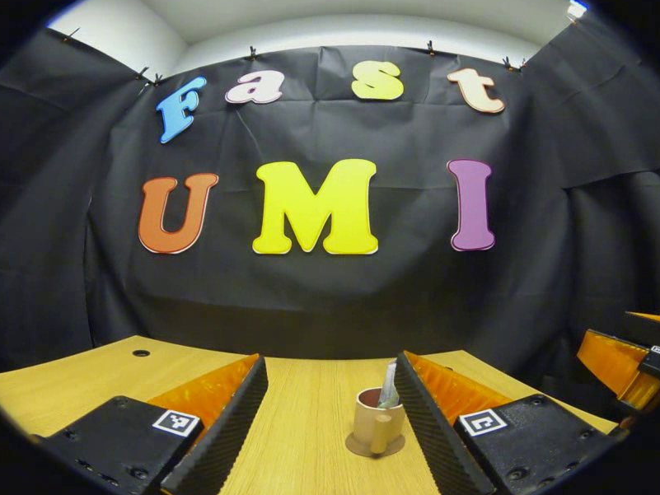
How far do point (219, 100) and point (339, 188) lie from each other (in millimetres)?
306

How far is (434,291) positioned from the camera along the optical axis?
0.335 m

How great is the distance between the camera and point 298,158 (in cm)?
35.4

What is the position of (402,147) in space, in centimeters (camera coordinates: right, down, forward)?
(10.0, -15.9, 33.1)

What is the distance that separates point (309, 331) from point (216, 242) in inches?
7.60

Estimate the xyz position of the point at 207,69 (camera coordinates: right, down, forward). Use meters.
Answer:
(-0.274, -0.447, 0.405)

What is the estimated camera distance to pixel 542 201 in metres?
0.288

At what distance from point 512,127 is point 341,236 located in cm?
33.9

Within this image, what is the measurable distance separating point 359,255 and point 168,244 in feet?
0.955

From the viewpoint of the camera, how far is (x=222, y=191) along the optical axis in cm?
36.1

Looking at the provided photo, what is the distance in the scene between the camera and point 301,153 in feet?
1.164

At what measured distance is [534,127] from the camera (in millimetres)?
278

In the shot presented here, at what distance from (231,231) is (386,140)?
263mm

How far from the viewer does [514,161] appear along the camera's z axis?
30.5 centimetres

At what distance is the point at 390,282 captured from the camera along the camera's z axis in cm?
33.6

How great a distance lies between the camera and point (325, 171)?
1.139 feet

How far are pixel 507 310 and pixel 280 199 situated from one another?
1.228 feet

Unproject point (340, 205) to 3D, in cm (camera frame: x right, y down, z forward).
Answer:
(1.4, -6.2, 33.8)
